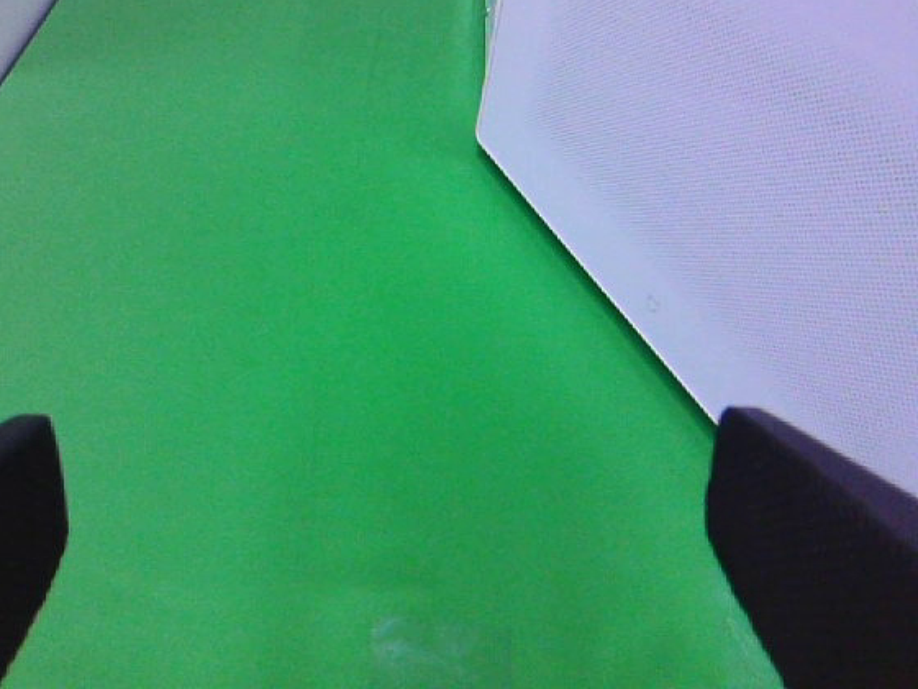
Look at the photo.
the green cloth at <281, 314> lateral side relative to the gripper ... left
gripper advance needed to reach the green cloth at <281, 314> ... 32 cm
